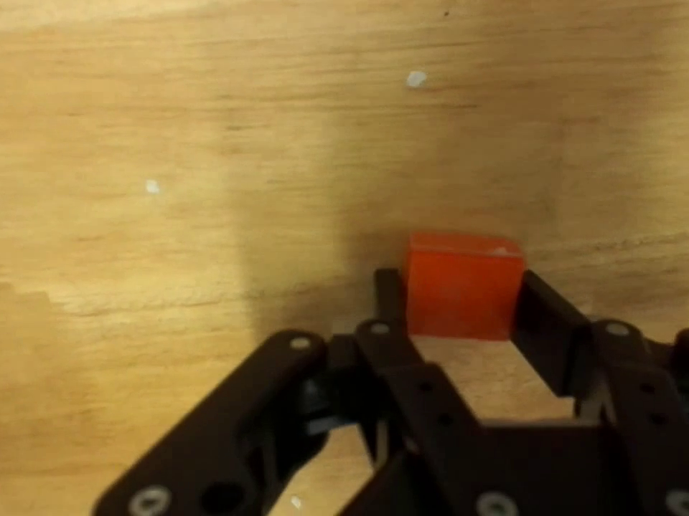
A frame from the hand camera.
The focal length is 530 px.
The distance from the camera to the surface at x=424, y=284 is 5.8 in.
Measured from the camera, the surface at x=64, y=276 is 6.9 in away.
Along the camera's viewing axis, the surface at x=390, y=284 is 6.0 in out.
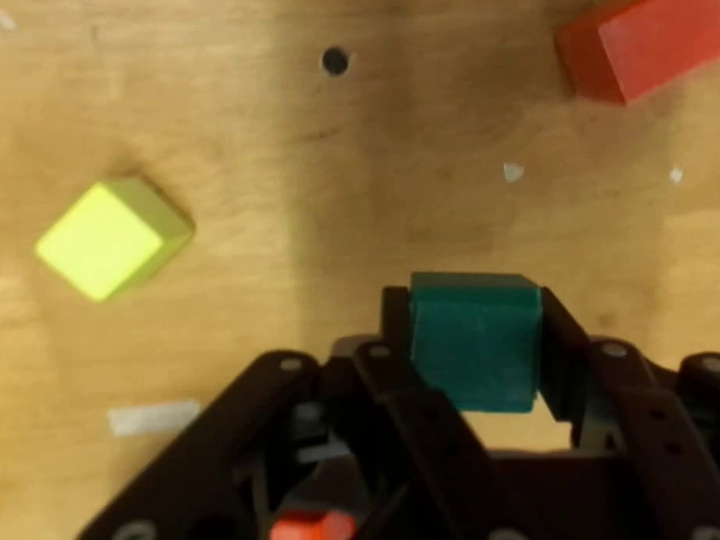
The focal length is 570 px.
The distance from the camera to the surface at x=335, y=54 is 7.8 in.
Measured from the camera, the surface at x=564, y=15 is 7.7 in away.
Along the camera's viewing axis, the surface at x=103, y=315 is 9.2 in out.
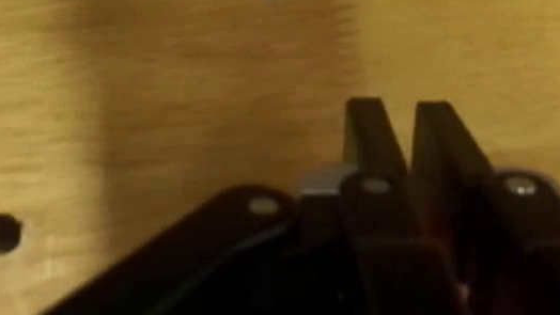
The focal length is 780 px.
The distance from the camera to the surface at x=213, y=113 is 7.4 in.
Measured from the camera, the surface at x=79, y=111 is 7.2 in away.
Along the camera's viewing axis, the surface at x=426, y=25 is 7.6 in out.
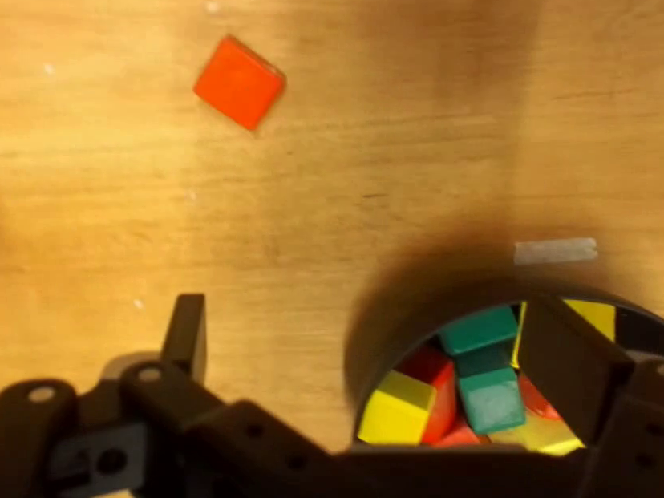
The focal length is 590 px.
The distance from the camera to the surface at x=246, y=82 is 10.3 in.
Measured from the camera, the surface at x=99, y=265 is 12.2 in away.
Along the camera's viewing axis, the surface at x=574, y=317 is 5.8 in out.
